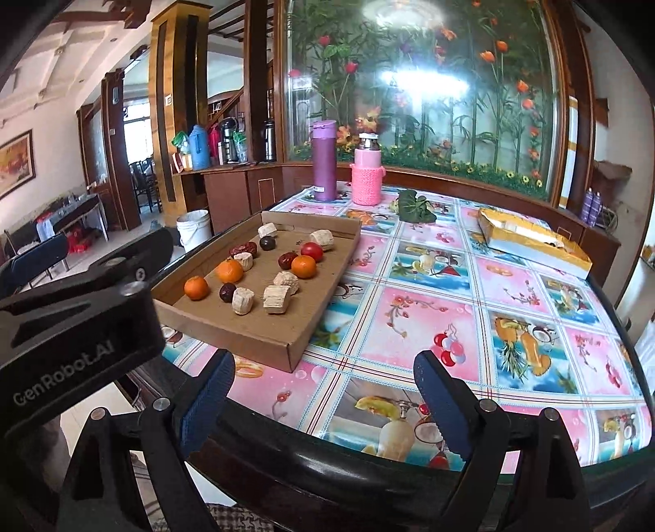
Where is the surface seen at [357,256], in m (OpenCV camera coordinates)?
(0.054, -0.041, 0.398)

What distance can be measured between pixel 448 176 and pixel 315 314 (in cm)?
138.5

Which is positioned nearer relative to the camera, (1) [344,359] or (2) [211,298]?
(1) [344,359]

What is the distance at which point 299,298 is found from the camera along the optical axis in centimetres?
30.3

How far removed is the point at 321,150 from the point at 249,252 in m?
0.380

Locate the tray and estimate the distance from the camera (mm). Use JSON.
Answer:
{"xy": [229, 331], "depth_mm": 207}

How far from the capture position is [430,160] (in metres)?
1.281

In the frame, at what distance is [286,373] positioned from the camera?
0.216 m

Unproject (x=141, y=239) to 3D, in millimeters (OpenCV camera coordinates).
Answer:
(-75, -18, 82)

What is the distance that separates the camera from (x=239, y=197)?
160.5 centimetres

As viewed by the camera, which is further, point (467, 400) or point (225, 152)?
point (225, 152)

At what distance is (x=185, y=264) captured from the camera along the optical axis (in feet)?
1.032

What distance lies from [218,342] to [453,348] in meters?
0.241

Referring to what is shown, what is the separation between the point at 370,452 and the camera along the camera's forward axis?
151mm

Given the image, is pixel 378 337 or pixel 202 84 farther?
pixel 202 84

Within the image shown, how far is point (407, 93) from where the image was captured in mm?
1098

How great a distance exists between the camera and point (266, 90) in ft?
4.594

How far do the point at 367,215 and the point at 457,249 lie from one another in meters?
0.225
